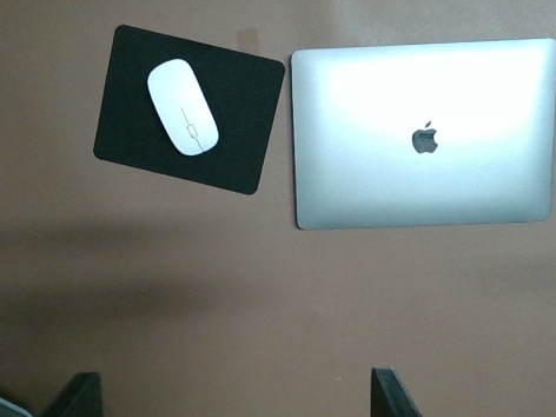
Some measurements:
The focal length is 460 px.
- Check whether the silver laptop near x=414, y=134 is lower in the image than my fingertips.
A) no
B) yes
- A
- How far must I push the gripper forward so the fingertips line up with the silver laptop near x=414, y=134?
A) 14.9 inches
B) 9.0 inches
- A
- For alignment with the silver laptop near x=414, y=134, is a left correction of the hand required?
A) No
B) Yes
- A
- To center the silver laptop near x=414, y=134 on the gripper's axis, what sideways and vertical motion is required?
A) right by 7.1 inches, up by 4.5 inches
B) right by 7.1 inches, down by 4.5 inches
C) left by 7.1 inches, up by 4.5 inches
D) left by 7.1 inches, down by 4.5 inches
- A
